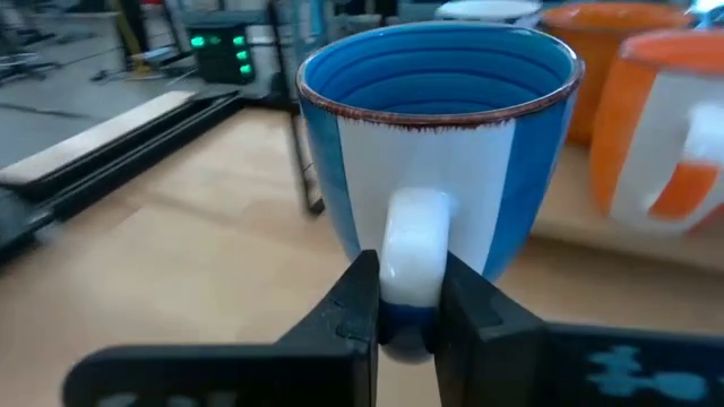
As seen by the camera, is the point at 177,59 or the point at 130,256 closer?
the point at 130,256

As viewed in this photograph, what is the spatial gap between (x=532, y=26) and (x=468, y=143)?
0.265 m

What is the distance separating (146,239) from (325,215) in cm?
16.6

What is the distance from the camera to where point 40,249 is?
1.107ft

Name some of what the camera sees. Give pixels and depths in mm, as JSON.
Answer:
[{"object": "blue mug", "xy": [436, 148], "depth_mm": 93}]

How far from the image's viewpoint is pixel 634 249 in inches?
9.28

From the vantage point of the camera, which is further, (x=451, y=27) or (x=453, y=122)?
(x=451, y=27)

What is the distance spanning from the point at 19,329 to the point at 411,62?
1.074 ft

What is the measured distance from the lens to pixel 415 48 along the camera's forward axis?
152 millimetres

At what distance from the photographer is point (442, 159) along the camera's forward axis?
3.72 inches

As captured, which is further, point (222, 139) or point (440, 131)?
point (222, 139)

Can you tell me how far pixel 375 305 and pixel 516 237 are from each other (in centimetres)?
6.8

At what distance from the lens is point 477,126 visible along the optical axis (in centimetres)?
8.9

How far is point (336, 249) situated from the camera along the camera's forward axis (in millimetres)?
307

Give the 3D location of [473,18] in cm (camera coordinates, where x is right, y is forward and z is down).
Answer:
(8.8, 28.8, -14.7)

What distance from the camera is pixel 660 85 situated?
0.580 feet

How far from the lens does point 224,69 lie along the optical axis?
137.07 inches

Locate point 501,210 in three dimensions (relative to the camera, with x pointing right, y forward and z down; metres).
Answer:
(0.040, 0.106, 0.002)
